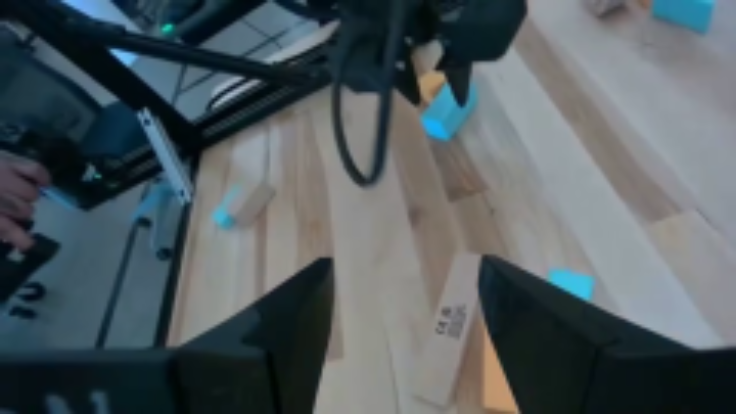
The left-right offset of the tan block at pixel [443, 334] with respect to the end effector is 45 mm right.
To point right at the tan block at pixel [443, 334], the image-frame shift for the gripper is down.
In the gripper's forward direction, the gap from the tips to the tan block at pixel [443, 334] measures 146 mm.
